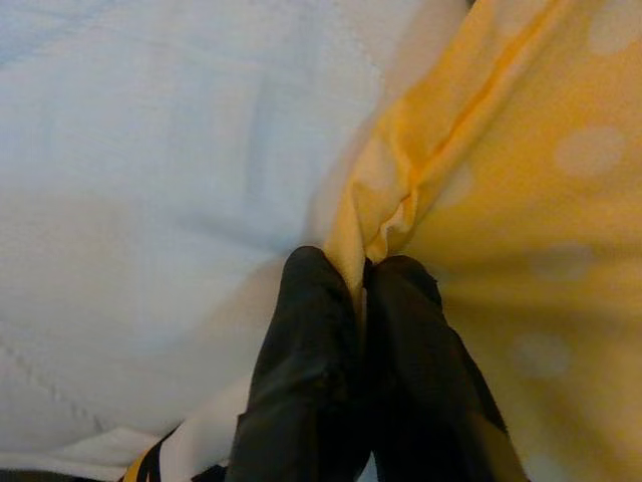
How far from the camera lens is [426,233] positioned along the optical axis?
9.2cm

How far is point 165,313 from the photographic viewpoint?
0.10m

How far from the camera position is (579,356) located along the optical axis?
8.7 centimetres

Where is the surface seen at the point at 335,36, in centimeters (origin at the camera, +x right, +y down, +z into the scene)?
(0.4, -4.8, 9.6)

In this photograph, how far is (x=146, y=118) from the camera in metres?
0.09

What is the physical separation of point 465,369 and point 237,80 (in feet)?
0.25

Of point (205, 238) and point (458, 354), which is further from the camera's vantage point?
point (205, 238)

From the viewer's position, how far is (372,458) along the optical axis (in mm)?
73

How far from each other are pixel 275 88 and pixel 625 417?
102 millimetres

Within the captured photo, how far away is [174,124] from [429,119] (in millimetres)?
57

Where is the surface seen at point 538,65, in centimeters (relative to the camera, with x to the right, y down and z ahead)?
(4.2, -3.3, 7.7)

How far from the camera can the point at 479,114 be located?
8.0cm

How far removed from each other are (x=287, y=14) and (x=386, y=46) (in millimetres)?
24

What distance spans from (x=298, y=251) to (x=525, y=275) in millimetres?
50

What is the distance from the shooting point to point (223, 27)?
0.09 m

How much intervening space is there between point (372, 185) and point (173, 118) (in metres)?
0.05

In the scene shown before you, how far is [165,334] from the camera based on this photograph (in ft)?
0.34

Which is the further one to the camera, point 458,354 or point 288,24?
point 288,24

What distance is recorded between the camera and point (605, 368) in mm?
84

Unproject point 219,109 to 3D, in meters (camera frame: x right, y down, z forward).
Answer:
(-0.023, -0.030, 0.094)
